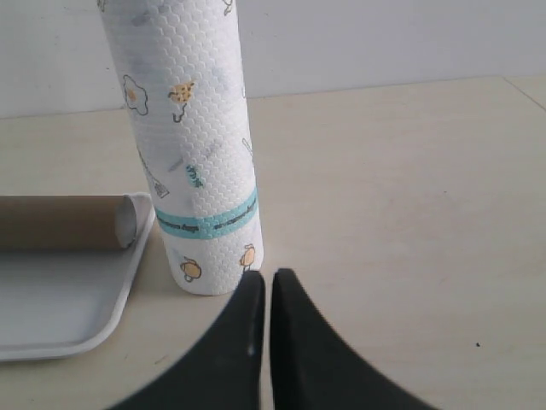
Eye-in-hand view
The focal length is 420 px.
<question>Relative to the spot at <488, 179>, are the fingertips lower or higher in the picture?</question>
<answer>lower</answer>
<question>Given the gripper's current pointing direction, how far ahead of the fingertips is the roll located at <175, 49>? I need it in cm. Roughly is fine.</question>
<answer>15 cm</answer>
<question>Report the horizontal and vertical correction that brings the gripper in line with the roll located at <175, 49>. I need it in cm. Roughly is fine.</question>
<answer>left 5 cm, up 6 cm</answer>
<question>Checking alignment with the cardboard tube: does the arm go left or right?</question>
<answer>left</answer>
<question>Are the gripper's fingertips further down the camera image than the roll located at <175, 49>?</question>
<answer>yes</answer>
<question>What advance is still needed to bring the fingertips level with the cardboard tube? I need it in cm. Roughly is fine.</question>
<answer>24 cm</answer>
